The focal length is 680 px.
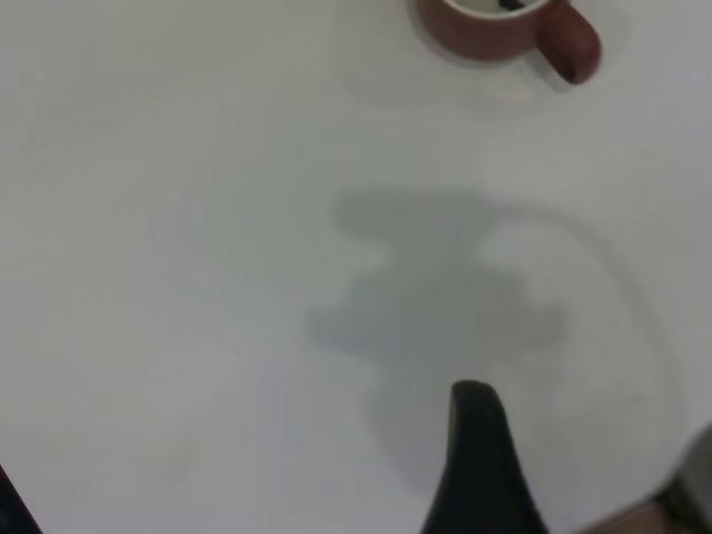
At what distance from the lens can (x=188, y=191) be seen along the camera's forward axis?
0.464m

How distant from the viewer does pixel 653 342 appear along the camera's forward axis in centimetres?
43.5

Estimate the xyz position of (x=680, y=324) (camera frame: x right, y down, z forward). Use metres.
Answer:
(0.199, 0.031, 0.432)

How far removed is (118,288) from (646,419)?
36.4 centimetres

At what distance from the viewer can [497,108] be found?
0.433 meters

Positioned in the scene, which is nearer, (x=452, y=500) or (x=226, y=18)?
(x=452, y=500)

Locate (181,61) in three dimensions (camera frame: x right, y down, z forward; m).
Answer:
(-0.121, -0.142, 0.456)

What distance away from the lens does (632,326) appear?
1.430 feet

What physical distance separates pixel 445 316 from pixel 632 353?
0.393 feet

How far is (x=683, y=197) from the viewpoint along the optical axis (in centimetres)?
42.4

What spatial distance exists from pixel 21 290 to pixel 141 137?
14.1 centimetres

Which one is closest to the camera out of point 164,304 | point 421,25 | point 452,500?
point 452,500

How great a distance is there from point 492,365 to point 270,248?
0.167 m

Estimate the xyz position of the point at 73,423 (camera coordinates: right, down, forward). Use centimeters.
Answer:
(-20.7, 10.6, 49.3)

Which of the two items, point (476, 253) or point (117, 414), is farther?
point (117, 414)

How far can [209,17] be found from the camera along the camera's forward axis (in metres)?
0.450

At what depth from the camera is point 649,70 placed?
0.419m

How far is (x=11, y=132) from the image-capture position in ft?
1.563

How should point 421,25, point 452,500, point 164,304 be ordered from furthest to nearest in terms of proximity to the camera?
point 164,304, point 421,25, point 452,500

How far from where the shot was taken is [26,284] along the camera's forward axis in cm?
48.6

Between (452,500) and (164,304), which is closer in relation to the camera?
(452,500)

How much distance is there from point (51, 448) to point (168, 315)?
0.134 meters

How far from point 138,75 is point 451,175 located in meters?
0.220
